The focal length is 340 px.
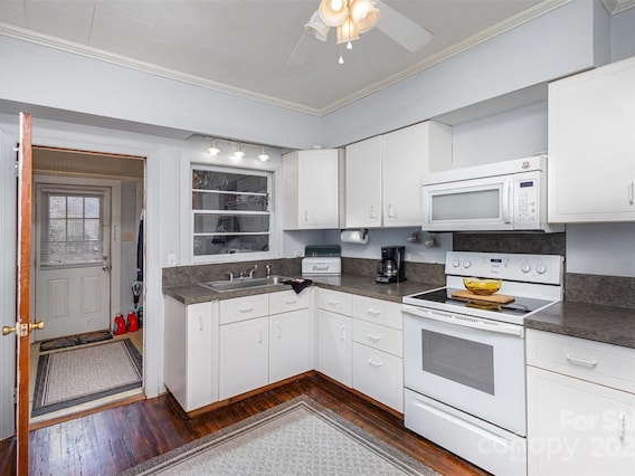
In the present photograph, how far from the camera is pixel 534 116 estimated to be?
2257 millimetres

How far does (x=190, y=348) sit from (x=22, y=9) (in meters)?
2.23

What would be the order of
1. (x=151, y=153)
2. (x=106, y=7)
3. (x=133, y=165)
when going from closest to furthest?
(x=106, y=7) → (x=151, y=153) → (x=133, y=165)

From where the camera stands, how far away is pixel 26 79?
2074 millimetres

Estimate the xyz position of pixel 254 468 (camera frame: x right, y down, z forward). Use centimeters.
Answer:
(-36, 132, 195)

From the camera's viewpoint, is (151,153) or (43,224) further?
(43,224)

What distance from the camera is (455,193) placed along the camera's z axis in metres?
2.31

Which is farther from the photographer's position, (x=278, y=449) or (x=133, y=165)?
(x=133, y=165)

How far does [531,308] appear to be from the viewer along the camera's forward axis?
1.92 m

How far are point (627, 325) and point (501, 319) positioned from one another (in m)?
0.51

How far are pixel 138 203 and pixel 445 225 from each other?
417cm

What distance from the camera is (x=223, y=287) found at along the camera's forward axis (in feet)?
10.1

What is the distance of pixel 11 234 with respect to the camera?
88.4 inches

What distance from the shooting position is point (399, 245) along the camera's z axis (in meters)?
3.13

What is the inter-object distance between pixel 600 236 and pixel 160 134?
10.3ft

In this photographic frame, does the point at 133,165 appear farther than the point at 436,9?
Yes

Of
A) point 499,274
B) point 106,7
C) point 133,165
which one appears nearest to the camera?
point 106,7

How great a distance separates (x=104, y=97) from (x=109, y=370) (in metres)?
2.47

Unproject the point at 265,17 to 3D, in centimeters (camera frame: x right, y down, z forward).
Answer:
(-30, -126, 195)

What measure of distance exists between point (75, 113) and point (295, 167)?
1.82 metres

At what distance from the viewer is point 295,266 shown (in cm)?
372

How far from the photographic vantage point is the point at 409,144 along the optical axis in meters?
2.66

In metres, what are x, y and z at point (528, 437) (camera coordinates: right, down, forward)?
(1.06, 1.00, 1.72)
